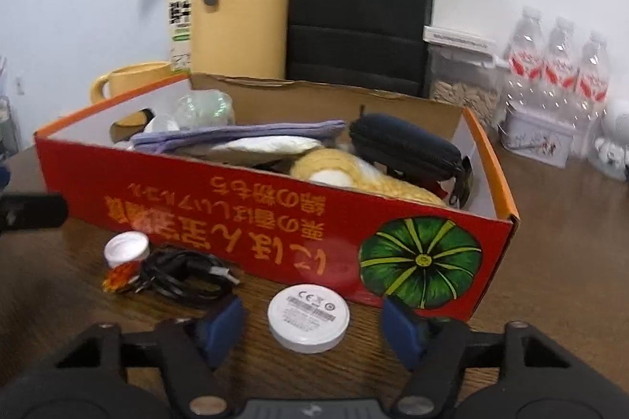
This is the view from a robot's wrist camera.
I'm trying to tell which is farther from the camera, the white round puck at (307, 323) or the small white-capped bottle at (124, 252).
The small white-capped bottle
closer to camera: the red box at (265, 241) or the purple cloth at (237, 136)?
The red box
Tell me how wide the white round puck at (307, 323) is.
4.0cm
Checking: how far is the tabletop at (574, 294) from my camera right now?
20.0cm
